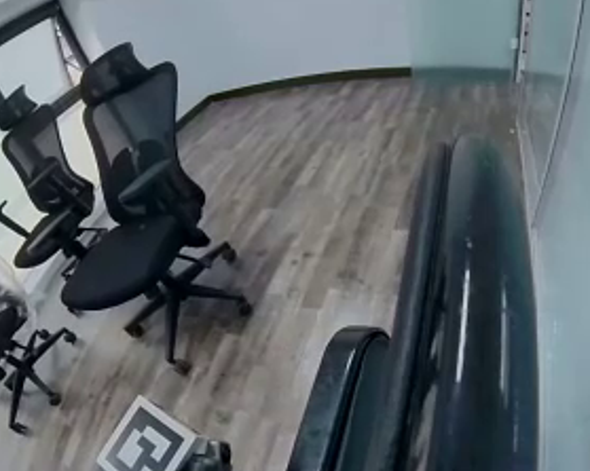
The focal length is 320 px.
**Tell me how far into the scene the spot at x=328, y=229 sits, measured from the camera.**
The spot at x=328, y=229 sits about 1.52 meters away.

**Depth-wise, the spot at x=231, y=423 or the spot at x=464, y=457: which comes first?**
The spot at x=464, y=457 is the nearer one.

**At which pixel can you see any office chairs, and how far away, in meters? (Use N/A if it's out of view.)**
x=138, y=191, 0.90 meters

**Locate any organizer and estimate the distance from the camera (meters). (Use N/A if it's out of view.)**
N/A

